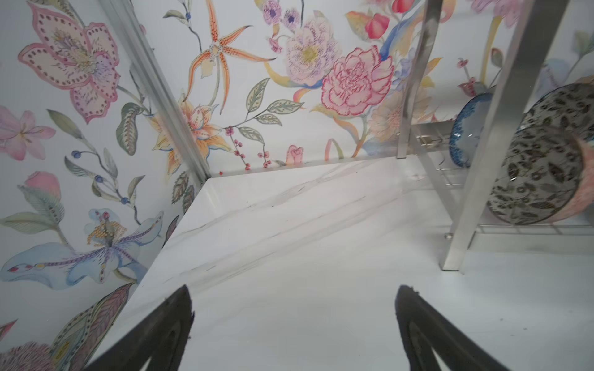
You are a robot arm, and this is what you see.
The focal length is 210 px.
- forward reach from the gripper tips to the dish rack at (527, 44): 4.1 inches
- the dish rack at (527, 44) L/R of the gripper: right
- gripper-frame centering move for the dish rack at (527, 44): right 6.4 inches, up 4.0 inches
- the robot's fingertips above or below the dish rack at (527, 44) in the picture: below
